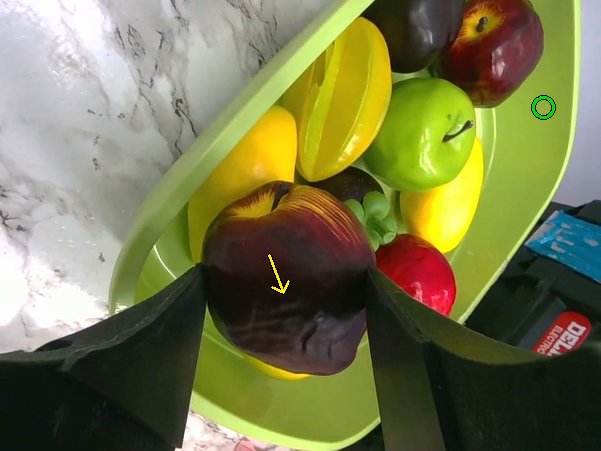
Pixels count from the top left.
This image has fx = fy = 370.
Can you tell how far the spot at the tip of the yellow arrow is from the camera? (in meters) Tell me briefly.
0.129 m from the camera.
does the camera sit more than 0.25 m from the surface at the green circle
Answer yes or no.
yes
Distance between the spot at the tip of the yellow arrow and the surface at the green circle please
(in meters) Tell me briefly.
About 0.317 m apart.
